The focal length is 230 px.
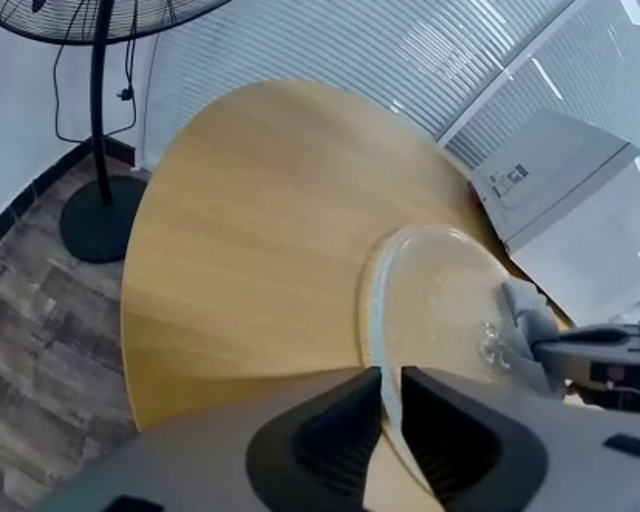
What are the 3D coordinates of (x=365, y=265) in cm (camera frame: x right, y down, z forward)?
(3.0, 0.6, 15.5)

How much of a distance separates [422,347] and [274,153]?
7.01 inches

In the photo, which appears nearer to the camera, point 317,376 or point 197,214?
point 317,376

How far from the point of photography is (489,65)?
0.474 metres

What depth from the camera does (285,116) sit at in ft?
0.760

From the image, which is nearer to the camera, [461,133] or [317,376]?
[317,376]

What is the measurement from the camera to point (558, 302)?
0.909ft

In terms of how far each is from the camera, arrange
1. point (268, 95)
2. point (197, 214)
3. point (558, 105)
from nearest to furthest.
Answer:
1. point (197, 214)
2. point (268, 95)
3. point (558, 105)

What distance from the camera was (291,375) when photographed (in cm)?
9.4

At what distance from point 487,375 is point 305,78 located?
854 millimetres

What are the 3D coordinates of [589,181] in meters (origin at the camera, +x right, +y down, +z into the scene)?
(0.327, -0.100, 0.159)

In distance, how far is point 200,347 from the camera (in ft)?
0.281

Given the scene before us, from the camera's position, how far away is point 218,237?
0.117 metres

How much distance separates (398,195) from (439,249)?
0.086 metres

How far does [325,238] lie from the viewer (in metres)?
0.152

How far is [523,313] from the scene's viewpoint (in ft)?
0.555

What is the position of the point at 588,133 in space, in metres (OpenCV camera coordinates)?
(0.373, -0.190, 0.171)

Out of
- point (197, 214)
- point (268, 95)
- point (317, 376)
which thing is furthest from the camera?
point (268, 95)

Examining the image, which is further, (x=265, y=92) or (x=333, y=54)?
(x=333, y=54)

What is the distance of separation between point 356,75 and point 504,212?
0.622 meters

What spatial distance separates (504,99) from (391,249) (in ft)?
2.707

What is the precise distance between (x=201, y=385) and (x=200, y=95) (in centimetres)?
97.7

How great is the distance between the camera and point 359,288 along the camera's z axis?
14.0cm
